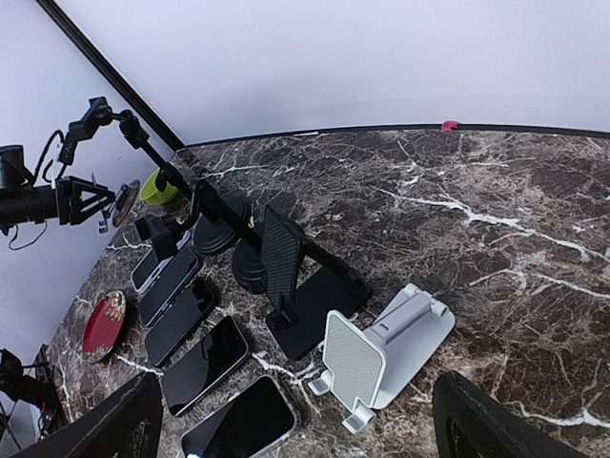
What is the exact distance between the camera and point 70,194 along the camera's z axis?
0.419m

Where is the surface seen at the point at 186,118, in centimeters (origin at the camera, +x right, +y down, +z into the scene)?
(-29.4, -29.6, 80.6)

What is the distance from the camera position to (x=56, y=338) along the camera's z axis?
0.659 metres

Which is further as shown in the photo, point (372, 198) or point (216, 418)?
point (372, 198)

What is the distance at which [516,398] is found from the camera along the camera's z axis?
0.197 metres

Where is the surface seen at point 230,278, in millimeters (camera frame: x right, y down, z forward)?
(-94, 69, 454)

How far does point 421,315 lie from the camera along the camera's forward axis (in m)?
0.259

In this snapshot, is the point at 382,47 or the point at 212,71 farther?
the point at 212,71

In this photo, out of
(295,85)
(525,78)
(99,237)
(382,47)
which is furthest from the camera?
(99,237)

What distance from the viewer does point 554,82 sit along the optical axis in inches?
11.14

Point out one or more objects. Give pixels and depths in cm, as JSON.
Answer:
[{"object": "carbon-patterned plate", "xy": [281, 250], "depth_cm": 27.6}]

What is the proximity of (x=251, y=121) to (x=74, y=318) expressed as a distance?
0.639 metres

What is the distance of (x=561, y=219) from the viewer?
25.4 cm

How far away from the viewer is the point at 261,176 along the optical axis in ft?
1.869

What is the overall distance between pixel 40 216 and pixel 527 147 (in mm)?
700

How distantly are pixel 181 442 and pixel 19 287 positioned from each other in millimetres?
682

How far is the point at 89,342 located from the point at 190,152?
1.763ft

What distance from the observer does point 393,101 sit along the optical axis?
45.7cm
